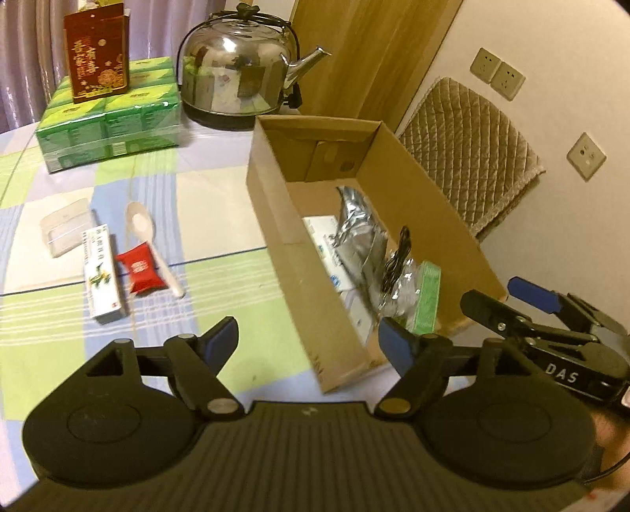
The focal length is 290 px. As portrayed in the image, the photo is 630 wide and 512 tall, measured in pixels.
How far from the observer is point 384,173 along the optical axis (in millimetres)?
458

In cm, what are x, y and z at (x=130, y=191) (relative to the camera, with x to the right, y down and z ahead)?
(-27.3, -9.0, 38.3)

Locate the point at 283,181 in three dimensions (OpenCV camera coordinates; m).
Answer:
(-0.027, -0.070, 0.291)

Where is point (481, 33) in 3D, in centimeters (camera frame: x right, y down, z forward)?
(49.1, -61.9, 55.5)

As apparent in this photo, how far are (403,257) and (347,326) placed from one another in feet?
0.499

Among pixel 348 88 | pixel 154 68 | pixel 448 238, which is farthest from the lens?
pixel 348 88

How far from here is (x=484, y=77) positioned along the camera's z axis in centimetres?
60.8

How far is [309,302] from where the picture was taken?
0.283 meters

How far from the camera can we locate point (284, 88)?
0.527m

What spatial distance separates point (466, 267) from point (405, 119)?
762mm

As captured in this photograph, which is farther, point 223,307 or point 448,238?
point 448,238

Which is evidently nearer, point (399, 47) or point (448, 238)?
point (448, 238)

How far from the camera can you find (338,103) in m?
0.779

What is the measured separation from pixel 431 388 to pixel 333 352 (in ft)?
0.637

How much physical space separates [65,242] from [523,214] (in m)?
0.958

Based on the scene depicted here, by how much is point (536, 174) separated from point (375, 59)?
1.714ft

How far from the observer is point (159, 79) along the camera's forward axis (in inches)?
16.54

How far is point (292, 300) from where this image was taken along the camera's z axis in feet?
1.077

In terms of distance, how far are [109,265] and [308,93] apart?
2.147 feet

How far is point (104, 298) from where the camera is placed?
26.5cm

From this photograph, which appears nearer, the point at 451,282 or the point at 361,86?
the point at 451,282

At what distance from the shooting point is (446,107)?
70.1 centimetres

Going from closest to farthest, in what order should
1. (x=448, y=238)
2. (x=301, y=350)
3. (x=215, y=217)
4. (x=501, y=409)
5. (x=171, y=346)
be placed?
1. (x=501, y=409)
2. (x=171, y=346)
3. (x=301, y=350)
4. (x=448, y=238)
5. (x=215, y=217)
